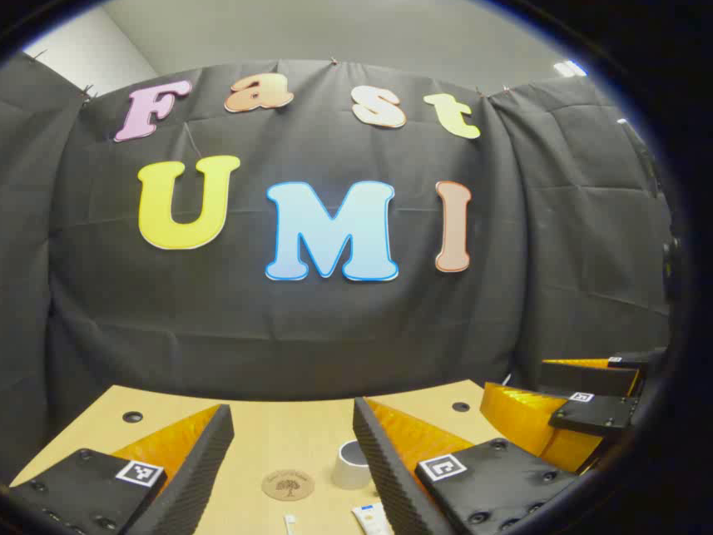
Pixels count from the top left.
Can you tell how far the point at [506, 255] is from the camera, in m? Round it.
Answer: 1.08 m
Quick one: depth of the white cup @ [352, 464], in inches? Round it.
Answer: 13 in
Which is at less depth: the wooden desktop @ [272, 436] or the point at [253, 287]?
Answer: the wooden desktop @ [272, 436]
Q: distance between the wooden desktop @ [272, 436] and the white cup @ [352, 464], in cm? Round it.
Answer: 29 cm
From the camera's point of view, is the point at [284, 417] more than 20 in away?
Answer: yes
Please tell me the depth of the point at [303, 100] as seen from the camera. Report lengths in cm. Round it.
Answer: 102 cm
